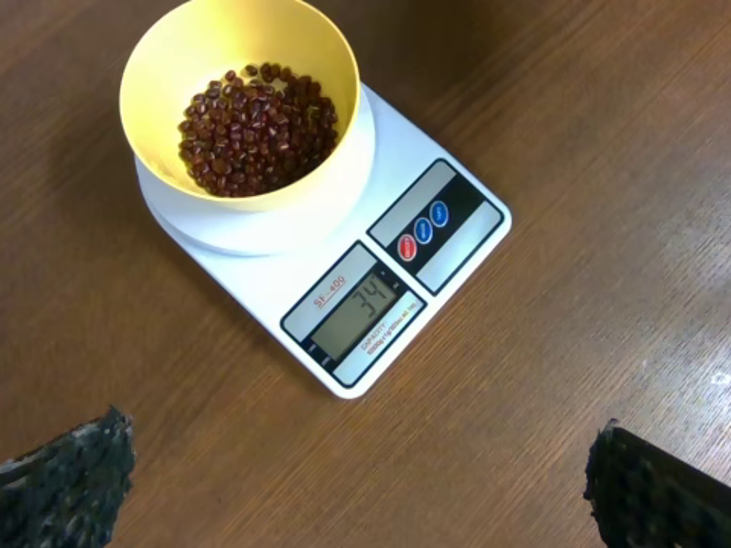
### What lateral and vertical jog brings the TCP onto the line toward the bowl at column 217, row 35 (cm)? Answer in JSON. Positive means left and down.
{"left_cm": 8, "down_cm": -7}

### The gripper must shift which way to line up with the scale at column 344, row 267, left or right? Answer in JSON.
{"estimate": "left"}

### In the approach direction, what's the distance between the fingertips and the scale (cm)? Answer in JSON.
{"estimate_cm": 19}

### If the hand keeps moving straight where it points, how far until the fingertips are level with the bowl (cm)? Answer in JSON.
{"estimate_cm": 24}

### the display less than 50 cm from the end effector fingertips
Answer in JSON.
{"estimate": true}

